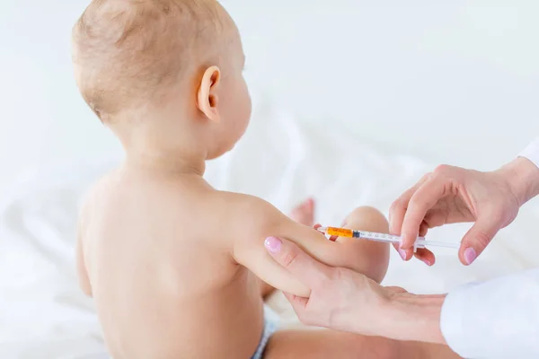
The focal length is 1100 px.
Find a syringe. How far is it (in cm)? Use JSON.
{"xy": [381, 238], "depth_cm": 100.6}
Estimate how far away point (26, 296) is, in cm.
122.5
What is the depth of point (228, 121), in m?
1.00
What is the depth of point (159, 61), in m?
0.93
